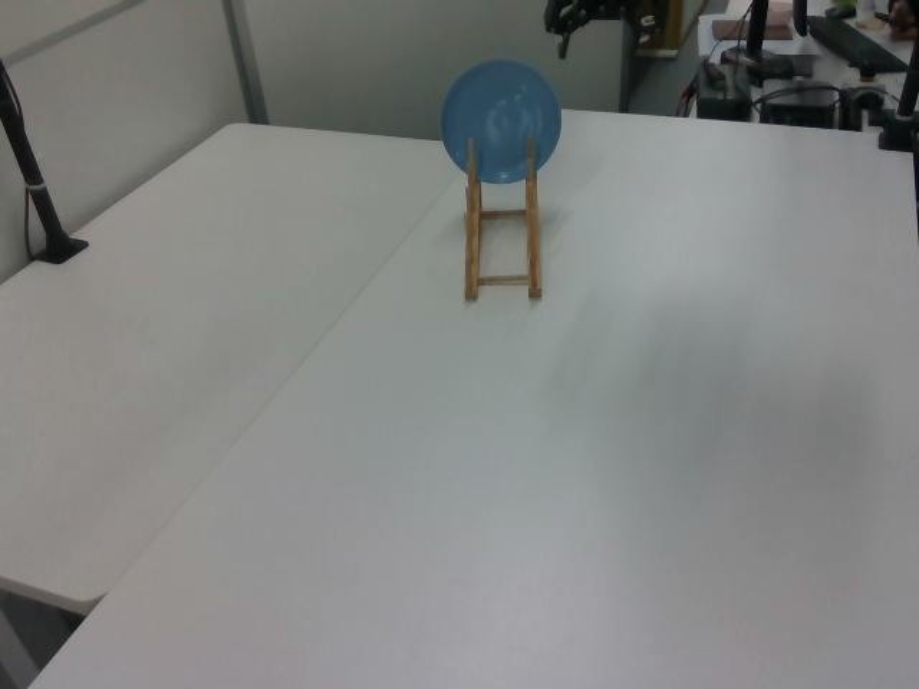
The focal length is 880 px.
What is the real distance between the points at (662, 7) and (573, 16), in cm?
11.0
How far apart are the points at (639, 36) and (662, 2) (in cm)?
5.8
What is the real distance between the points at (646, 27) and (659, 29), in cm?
1.7
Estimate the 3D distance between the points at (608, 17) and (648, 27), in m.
0.061
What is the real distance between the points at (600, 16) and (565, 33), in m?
0.049
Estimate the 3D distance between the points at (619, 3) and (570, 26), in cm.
6.6
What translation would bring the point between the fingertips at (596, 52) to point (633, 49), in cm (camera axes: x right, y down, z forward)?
4.7, 0.1, -1.5
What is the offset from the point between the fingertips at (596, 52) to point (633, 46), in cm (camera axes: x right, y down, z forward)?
4.6, -0.2, -1.7
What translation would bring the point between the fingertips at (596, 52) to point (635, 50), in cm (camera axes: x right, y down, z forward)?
4.9, 0.2, -1.3
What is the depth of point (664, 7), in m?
1.091
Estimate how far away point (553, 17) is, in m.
1.093
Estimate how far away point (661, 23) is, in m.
1.112
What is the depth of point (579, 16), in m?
1.102
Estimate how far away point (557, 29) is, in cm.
111.5
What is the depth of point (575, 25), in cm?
110.4
